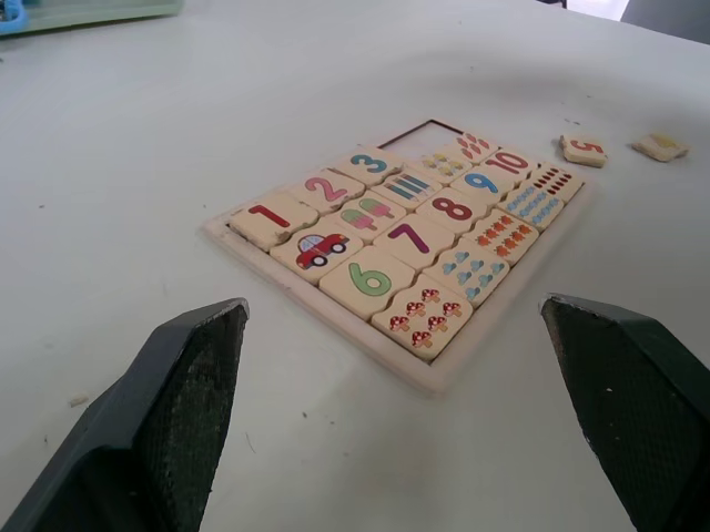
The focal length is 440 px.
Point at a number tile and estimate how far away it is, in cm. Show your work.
Location: (425, 316)
Edge pixels: (395, 296), (453, 336)
Apparent size = sqrt((453 - 395)**2 + (336 - 296)**2) = 70 px
True size ~ 2.8 cm
Depth = focal length * true size / apparent size = 440 * 2.8 / 70 = 17.6 cm
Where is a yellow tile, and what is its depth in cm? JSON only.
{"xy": [322, 246], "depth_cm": 19.3}
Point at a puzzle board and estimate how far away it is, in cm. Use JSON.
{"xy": [407, 243], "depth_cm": 20.2}
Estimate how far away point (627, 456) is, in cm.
7.2
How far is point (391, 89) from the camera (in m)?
0.349
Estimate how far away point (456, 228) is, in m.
0.215
